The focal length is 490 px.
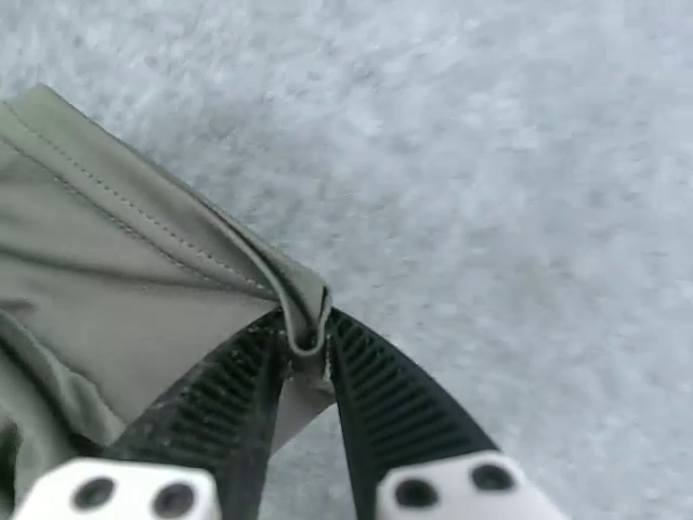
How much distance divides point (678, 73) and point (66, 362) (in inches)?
11.52

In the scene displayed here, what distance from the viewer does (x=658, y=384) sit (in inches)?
10.19

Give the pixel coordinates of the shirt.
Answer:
(130, 271)

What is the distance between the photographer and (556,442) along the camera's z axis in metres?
0.25

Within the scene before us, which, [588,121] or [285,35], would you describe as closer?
[285,35]

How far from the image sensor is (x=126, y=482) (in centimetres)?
7.3

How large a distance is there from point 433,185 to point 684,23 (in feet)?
0.49

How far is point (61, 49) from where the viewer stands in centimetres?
17.9

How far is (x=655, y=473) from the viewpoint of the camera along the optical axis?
0.27 metres

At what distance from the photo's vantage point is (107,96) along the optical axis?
0.18 meters

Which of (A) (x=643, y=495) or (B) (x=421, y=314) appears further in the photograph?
(A) (x=643, y=495)

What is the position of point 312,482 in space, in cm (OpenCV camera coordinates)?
(-1.3, 10.2, 22.1)

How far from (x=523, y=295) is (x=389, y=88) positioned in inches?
4.51

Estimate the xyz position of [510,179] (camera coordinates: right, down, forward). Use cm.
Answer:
(7.8, -3.4, 22.5)

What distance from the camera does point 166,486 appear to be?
0.238 ft

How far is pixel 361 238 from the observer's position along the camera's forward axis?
21.3cm

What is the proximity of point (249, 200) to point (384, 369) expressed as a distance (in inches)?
4.48
